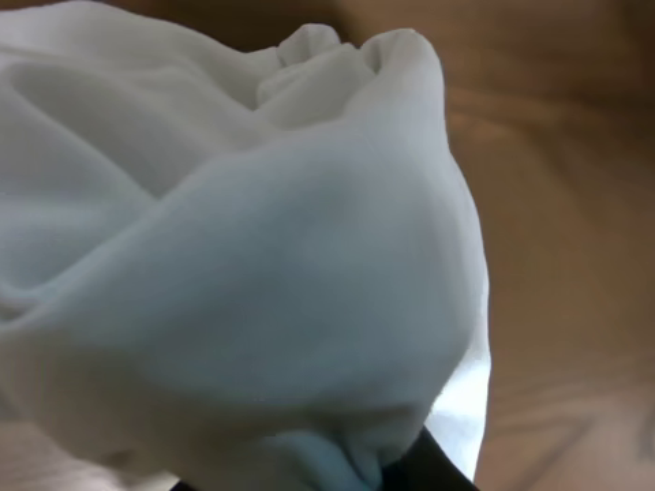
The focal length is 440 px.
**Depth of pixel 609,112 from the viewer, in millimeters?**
Approximately 299 mm.

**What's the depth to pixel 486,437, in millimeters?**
Pixel 486,437 sits about 249 mm away.

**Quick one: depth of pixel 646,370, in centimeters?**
30.2 cm or so.

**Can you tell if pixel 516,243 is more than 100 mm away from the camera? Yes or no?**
Yes.

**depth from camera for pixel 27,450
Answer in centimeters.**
I'd estimate 16.7 cm.

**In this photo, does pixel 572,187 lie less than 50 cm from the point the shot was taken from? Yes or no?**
Yes.

